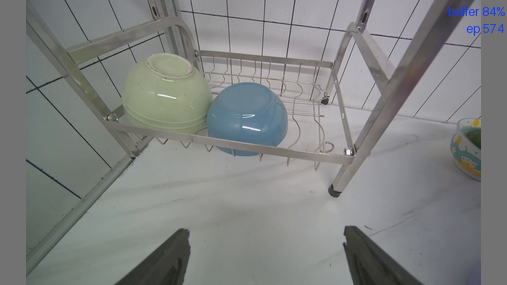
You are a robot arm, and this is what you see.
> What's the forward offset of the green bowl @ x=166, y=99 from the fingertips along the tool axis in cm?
11.2
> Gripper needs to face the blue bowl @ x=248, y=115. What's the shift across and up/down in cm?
1.4 left and 3.4 up
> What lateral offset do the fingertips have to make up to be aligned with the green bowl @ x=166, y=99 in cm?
10.3 left
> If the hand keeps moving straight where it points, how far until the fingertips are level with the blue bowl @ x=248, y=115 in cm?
10.8
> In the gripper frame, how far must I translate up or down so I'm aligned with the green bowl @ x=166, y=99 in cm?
5.0 up
